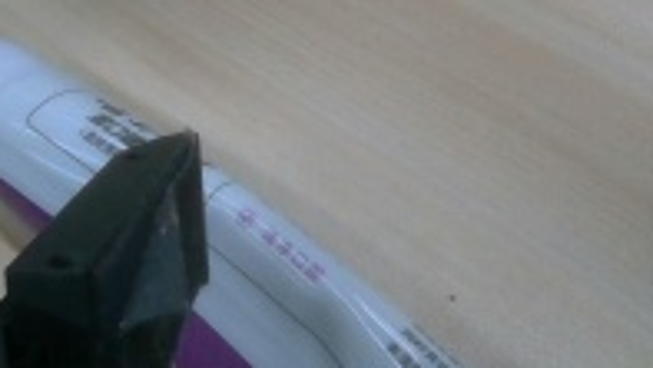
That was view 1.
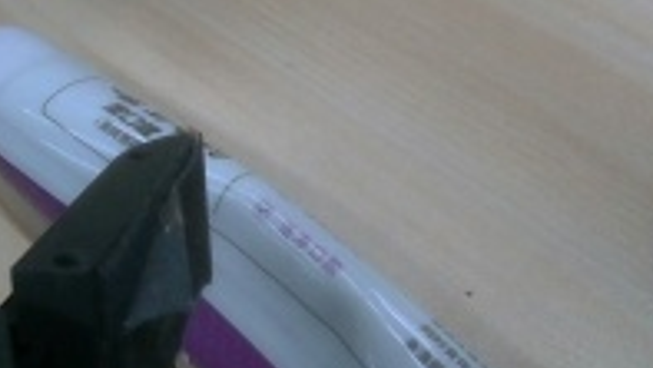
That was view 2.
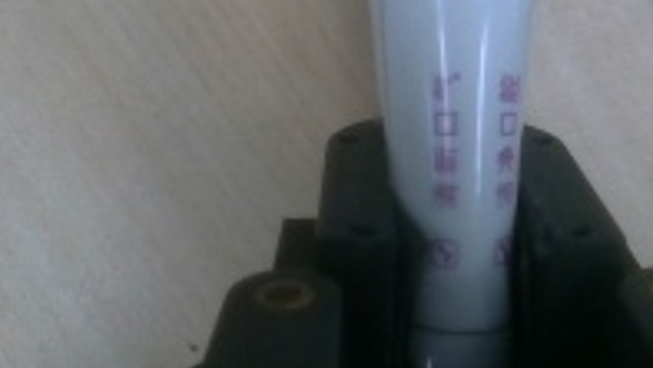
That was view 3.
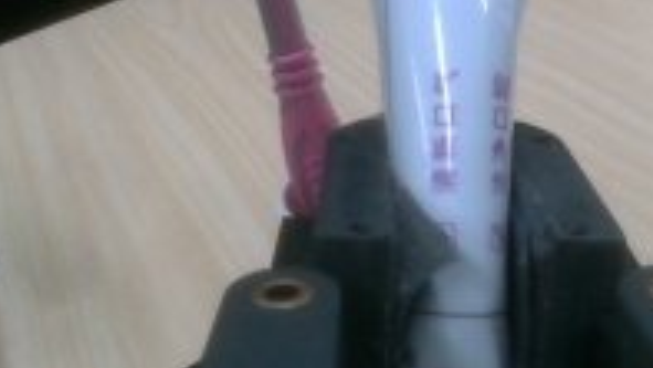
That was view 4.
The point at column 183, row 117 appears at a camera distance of 36.0cm.
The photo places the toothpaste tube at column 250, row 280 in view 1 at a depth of 12.7cm.
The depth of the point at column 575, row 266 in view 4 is 7.5cm.
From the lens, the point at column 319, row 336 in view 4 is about 6.6cm away.
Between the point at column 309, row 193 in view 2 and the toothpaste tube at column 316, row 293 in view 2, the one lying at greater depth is the point at column 309, row 193 in view 2.
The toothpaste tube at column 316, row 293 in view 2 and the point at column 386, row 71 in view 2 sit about 7.7cm from each other.
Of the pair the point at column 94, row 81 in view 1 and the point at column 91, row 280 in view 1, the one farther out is the point at column 94, row 81 in view 1.
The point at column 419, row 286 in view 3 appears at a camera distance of 8.4cm.
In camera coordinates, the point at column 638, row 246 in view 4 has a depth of 23.7cm.
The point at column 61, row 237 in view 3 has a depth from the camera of 12.2cm.
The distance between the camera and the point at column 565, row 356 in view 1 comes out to 14.4cm.
